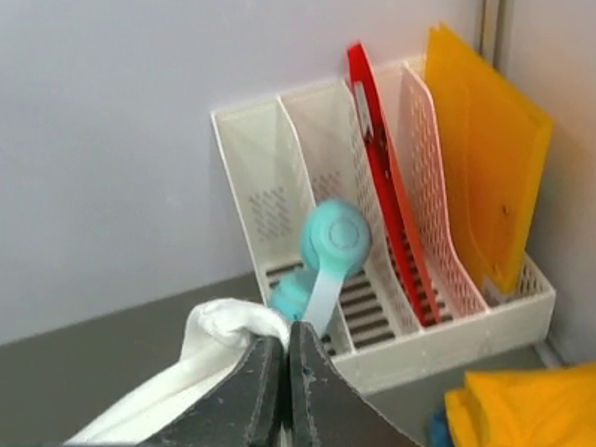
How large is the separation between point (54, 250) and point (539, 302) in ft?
1.997

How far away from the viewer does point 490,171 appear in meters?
0.617

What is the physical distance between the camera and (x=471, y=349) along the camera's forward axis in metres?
0.694

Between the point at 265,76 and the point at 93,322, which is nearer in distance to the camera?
the point at 265,76

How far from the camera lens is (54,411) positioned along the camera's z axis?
2.446 ft

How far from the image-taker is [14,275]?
776 millimetres

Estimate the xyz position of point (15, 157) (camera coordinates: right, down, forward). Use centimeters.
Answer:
(-32.3, -7.5, 67.3)

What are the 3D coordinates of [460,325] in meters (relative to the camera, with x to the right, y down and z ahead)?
(0.184, 0.115, 0.655)

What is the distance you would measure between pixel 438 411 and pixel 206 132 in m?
0.426

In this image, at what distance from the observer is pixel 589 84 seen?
57.0cm

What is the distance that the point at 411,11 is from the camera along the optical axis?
2.241 ft

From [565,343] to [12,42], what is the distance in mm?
718

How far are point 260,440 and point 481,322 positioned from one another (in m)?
0.629

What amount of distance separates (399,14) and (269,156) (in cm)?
23.0

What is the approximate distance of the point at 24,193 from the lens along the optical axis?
2.310 ft

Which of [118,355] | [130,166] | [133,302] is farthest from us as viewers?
[133,302]

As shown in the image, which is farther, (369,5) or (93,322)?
(93,322)

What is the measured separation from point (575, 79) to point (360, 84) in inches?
8.47

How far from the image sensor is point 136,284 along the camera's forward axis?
2.758ft

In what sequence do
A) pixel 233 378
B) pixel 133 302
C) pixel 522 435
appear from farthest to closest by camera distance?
1. pixel 133 302
2. pixel 522 435
3. pixel 233 378

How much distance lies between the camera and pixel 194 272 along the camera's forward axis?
855 mm

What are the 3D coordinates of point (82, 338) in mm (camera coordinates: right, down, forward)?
(-308, 165, 831)

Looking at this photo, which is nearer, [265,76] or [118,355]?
[265,76]
